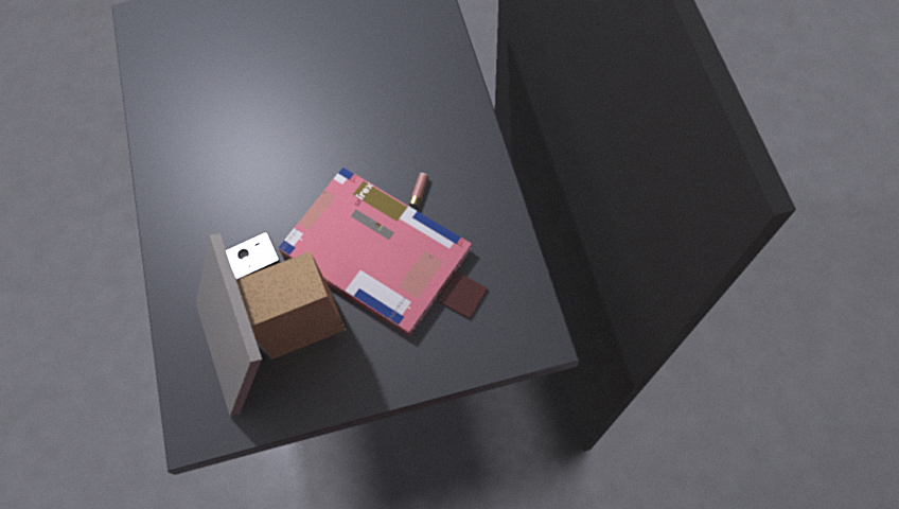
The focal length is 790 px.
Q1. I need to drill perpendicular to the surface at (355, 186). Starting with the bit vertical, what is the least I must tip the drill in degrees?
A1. 0°

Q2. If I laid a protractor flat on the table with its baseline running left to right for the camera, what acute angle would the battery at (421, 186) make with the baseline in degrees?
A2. 73°

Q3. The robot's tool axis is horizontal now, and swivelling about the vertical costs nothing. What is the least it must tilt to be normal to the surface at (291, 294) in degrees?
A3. 90°

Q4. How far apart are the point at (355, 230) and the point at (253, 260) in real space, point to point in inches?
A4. 6 inches

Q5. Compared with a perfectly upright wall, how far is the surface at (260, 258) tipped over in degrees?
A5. 90°

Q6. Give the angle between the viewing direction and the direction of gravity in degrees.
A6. 23°

